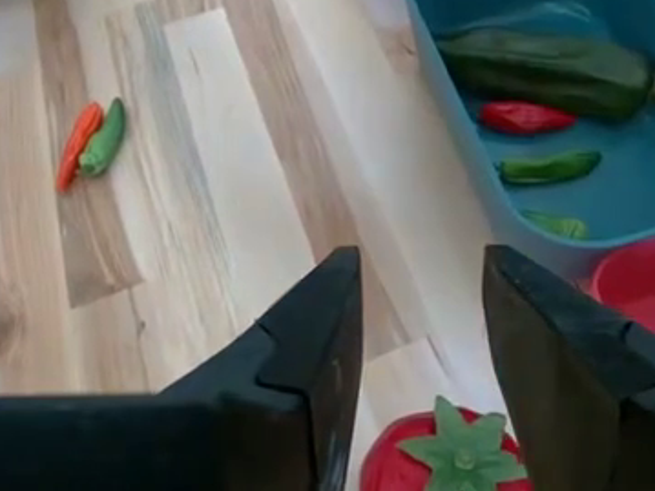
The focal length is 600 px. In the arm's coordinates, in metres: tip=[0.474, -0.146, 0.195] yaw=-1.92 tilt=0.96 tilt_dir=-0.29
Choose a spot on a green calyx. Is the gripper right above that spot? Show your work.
Green calyx: pixel (449, 459)
Where the gripper would land: (426, 427)
Offset right in the picture ≈ 0.007 m
Offset up in the picture ≈ -0.011 m
Picture right, in the arm's axes = (cos(yaw), sin(yaw)) = (cos(-1.92), sin(-1.92)) = (-0.342, -0.940)
Picture up, in the arm's axes = (-sin(yaw), cos(yaw)) = (0.940, -0.342)
Move = offset right * picture right + offset up * picture up = 0.007 * (-0.342, -0.940) + (-0.011) * (0.940, -0.342) = (-0.013, -0.003) m
Goal = tip + move = (0.474, -0.146) + (-0.013, -0.003) = (0.461, -0.149) m
Distance to move = sqrt((-0.013)^2 + (-0.003)^2) = 0.013 m
Lined up (within 0.02 m)? 0.013 < 0.02, so yes
